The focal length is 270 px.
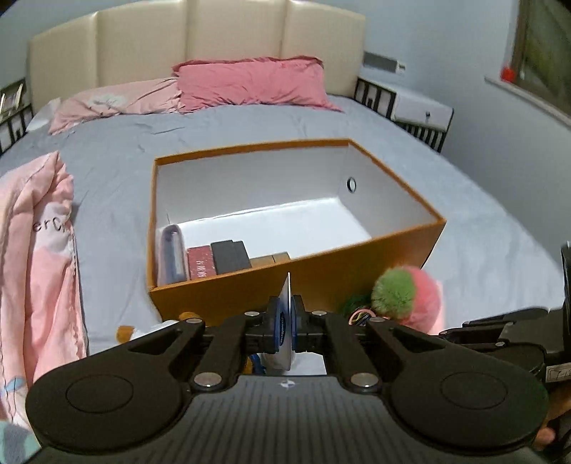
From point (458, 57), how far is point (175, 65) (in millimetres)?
1685

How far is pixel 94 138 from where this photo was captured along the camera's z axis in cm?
65.1

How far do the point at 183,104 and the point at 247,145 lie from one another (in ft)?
2.483

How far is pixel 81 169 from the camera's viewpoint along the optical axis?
1.653 feet

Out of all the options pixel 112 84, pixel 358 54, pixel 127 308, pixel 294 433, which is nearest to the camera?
pixel 294 433

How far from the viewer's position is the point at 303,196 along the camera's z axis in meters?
0.449

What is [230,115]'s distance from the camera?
0.842 meters

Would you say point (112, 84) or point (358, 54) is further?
point (358, 54)

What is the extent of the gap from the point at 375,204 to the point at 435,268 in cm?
14.6

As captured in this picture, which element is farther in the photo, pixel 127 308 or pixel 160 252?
pixel 127 308

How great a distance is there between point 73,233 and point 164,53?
110.9 cm

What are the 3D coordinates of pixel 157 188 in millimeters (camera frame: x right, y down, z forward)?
(-162, -64, 302)

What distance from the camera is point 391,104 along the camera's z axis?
115.5 centimetres

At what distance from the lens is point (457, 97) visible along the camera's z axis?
4.090ft

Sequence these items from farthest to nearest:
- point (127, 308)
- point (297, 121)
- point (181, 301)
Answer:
point (297, 121), point (127, 308), point (181, 301)

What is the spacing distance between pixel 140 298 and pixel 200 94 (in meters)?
0.924

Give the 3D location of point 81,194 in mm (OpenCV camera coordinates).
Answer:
(-431, -94, 427)

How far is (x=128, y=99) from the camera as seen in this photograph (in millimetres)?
862

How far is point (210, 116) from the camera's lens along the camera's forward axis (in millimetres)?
817

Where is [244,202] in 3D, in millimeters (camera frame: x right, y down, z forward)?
(-68, -58, 415)

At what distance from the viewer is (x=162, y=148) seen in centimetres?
60.1

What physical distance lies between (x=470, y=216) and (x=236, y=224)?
1.751ft

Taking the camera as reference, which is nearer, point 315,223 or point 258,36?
point 315,223
